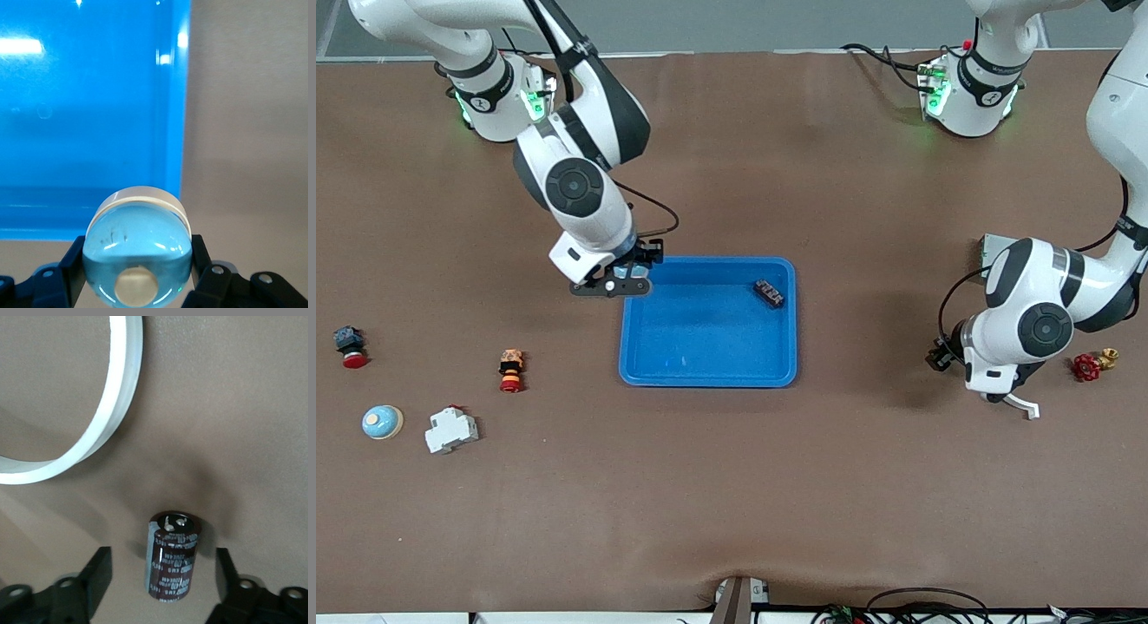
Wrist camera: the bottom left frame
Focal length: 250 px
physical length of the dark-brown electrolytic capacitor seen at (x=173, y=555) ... 5.3 cm
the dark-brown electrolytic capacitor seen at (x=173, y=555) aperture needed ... 2.8 cm
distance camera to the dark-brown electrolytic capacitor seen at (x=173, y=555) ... 13.4 cm
